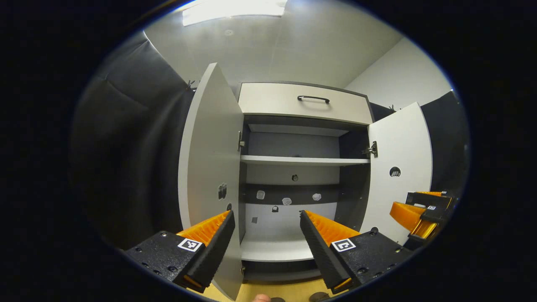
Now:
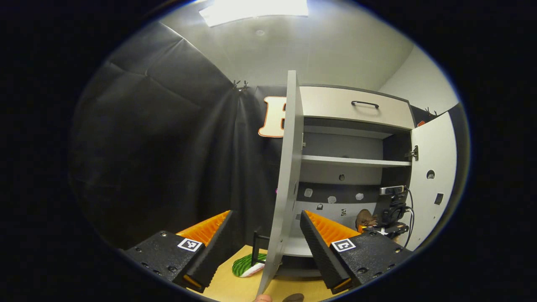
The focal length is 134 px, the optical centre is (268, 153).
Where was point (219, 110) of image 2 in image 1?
[168, 111]
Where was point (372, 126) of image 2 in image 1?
[323, 122]
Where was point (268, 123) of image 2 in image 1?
hidden
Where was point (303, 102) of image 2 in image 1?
[244, 99]
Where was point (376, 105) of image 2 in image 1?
[327, 100]
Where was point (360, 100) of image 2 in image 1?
[308, 95]
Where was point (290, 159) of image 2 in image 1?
[186, 159]
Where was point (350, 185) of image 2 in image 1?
[306, 186]
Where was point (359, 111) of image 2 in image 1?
[306, 106]
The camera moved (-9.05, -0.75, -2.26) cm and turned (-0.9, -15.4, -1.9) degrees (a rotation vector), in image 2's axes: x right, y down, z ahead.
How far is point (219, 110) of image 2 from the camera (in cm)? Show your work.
Match in image 1: (168, 111)
Lens distortion: too large to triangulate
Estimated depth ≈ 71.1 cm
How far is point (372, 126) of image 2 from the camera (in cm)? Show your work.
Match in image 1: (323, 122)
Lens distortion: too large to triangulate
Estimated depth ≈ 42.7 cm
